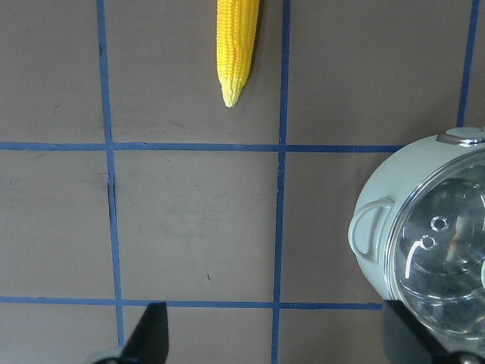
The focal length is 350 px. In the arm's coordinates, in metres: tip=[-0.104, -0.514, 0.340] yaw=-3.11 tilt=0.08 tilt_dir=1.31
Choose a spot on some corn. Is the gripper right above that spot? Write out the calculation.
Corn: pixel (236, 14)
Where the gripper would land: (259, 180)
Offset right in the image ≈ -0.027 m
Offset up in the image ≈ 0.205 m
Image right, in the arm's axes = (cos(yaw), sin(yaw)) = (cos(-3.11), sin(-3.11)) = (-1.000, -0.032)
Image up, in the arm's axes = (-sin(yaw), cos(yaw)) = (0.032, -1.000)
Move = offset right * image right + offset up * image up = -0.027 * (-1.000, -0.032) + 0.205 * (0.032, -1.000) = (0.034, -0.204) m
Target = tip + move = (-0.104, -0.514) + (0.034, -0.204) = (-0.070, -0.718) m
Distance to move = sqrt(0.034^2 + (-0.204)^2) = 0.207 m
Lined up (within 0.02 m)? 0.207 >= 0.02, so no
